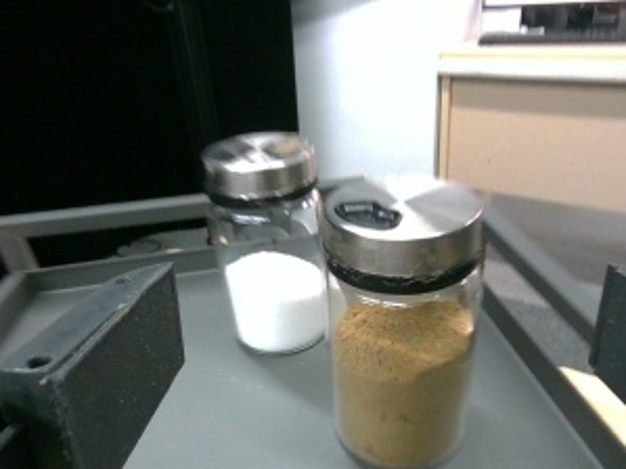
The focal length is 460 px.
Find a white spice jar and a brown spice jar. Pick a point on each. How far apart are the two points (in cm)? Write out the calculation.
White spice jar: pixel (260, 164), depth ≈ 21.4 cm
Brown spice jar: pixel (403, 346), depth ≈ 16.3 cm
Difference across the image ≈ 9.7 cm
Depth difference = 21.4 - 16.3 = 5.1 cm
Distance = sqrt(difference across the image^2 + depth difference^2) = sqrt(9.7^2 + 5.1^2) = 11.0 cm
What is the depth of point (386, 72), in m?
1.553
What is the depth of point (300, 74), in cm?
176.3
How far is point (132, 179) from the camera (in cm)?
134.9
